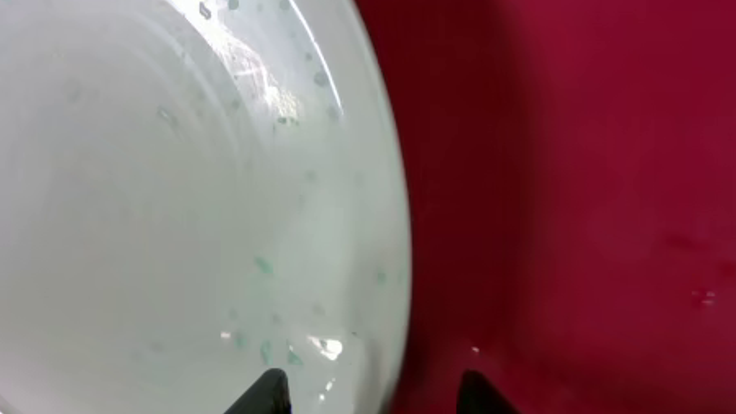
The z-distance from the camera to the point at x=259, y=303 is 120 mm.
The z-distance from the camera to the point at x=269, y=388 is 83 mm.
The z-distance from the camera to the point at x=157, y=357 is 133 mm.
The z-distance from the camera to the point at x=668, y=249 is 96 mm.
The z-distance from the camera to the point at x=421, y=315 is 113 mm.
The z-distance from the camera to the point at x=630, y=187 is 97 mm.
